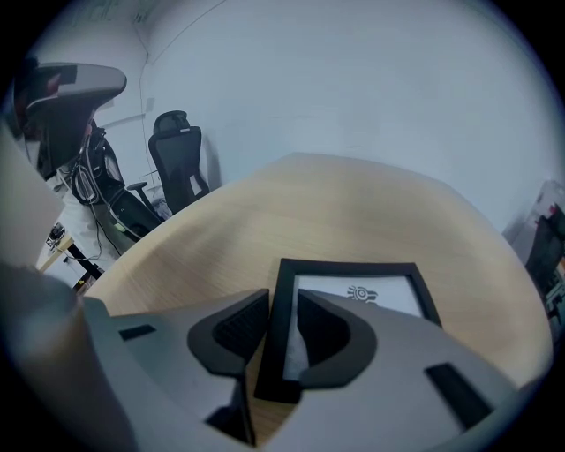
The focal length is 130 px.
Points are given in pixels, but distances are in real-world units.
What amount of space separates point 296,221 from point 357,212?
13.5 centimetres

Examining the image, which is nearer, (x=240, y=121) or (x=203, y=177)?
(x=240, y=121)

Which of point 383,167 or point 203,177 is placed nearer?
point 383,167

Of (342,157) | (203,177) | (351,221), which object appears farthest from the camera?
(203,177)

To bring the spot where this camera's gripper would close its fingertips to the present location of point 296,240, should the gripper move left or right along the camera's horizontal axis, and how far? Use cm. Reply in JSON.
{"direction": "right", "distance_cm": 2.4}

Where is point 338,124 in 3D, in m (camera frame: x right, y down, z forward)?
(0.282, -0.533, 0.576)

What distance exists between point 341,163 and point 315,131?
0.274m

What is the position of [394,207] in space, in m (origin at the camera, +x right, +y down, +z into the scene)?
(0.270, -0.047, 0.274)

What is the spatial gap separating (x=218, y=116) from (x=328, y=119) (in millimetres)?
772

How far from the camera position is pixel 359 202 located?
0.952ft

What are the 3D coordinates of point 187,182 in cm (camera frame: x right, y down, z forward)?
(-70.5, -31.6, 81.5)

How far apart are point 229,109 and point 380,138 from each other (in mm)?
960

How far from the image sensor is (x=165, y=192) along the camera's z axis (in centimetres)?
70.7

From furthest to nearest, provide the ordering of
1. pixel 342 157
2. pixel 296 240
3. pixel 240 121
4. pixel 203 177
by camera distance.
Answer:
pixel 203 177
pixel 240 121
pixel 342 157
pixel 296 240

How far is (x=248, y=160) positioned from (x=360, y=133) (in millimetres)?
743

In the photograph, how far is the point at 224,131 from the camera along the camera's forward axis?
817 millimetres

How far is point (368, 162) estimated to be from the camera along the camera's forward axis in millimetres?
576

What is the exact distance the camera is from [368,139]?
0.559 meters

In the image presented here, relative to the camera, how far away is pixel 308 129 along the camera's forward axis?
2.125ft

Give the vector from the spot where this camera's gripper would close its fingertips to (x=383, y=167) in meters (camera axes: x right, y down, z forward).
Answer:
(0.490, -0.341, 0.429)

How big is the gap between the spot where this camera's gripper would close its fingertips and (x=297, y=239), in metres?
0.104

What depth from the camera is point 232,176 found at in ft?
3.399

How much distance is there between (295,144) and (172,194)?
0.880 meters

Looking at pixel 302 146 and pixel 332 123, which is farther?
pixel 302 146

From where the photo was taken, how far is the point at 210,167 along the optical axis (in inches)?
41.88

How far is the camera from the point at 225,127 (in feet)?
2.602
